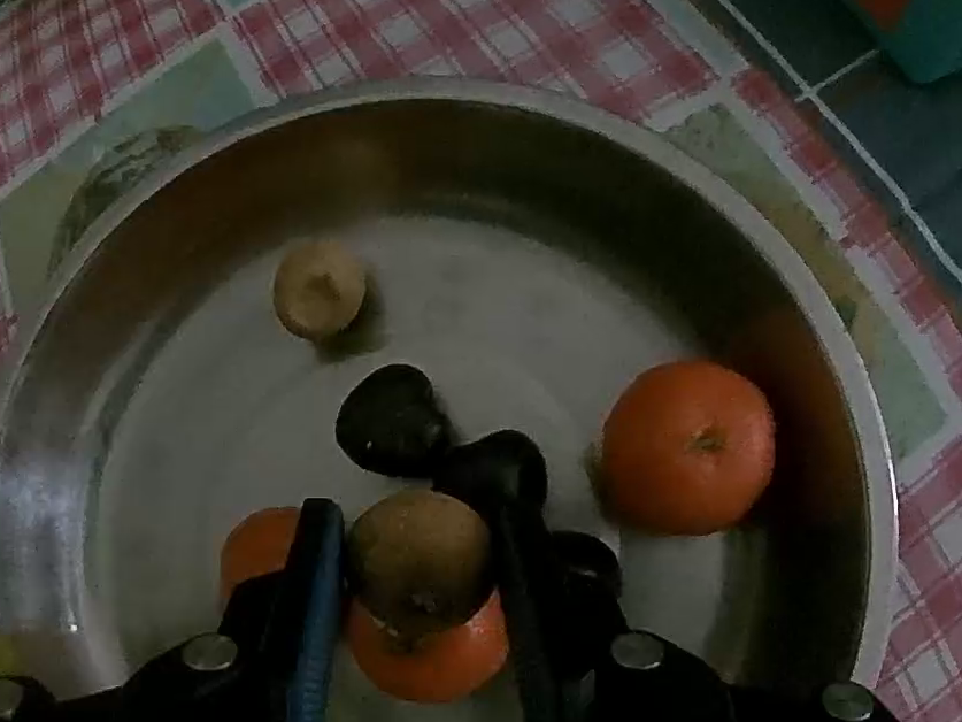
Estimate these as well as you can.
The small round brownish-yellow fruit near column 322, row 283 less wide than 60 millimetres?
yep
